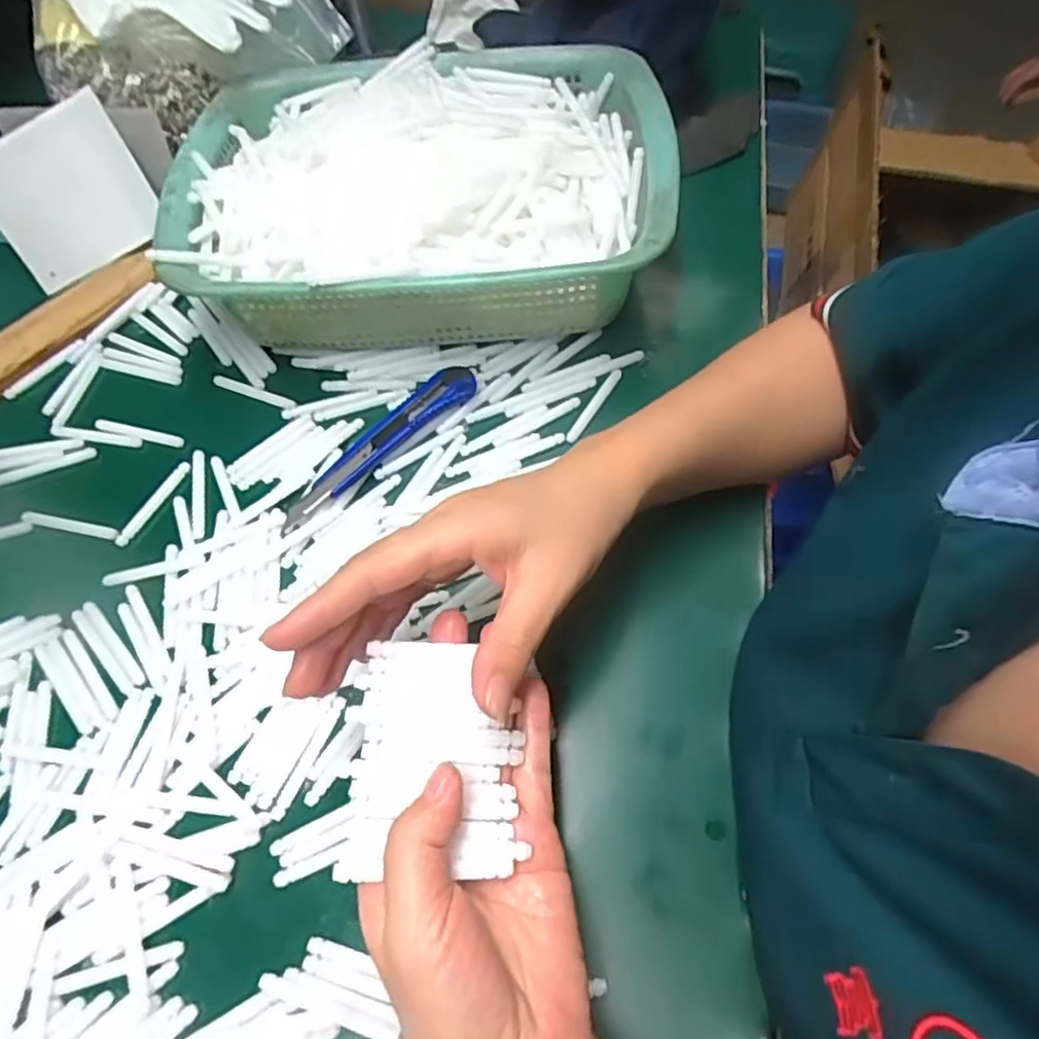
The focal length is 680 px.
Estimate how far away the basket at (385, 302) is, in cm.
44.0
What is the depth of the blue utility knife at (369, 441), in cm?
39.5
